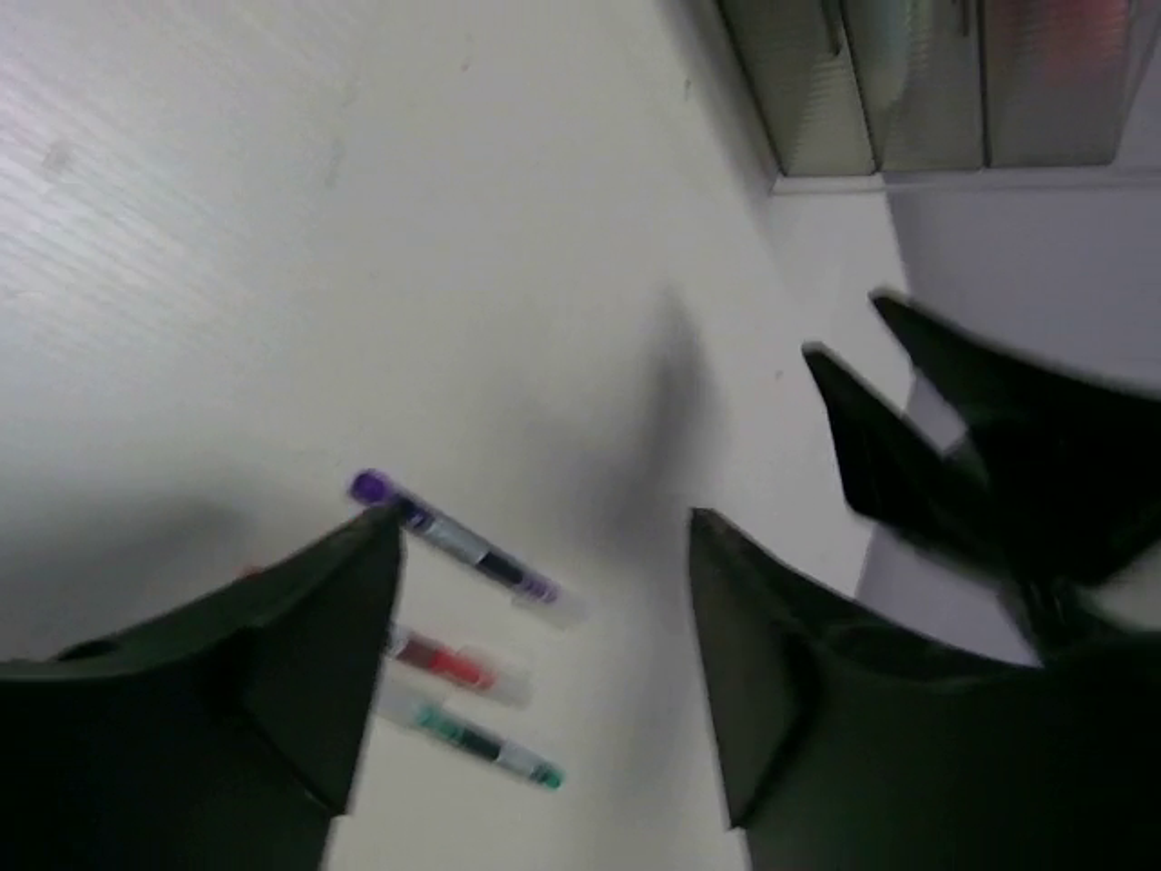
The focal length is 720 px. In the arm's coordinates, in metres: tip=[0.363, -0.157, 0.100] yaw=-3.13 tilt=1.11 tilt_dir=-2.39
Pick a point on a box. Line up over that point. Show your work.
Box: at (889, 82)
Spot straight below the gripper: (298, 463)
Offset right in the image: about 0.252 m
Offset up in the image: about 0.132 m
Image right, in the arm's axes = (cos(yaw), sin(yaw)) = (cos(-3.13), sin(-3.13)) = (-1.000, -0.012)
Image up, in the arm's axes = (-sin(yaw), cos(yaw)) = (0.012, -1.000)
Move = offset right * image right + offset up * image up = 0.252 * (-1.000, -0.012) + 0.132 * (0.012, -1.000) = (-0.250, -0.135) m
Target = tip + move = (0.363, -0.157) + (-0.250, -0.135) = (0.113, -0.292) m
Length of the move = sqrt((-0.250)^2 + (-0.135)^2) = 0.284 m
Already lined up (within 0.02 m)? 0.284 >= 0.02, so no
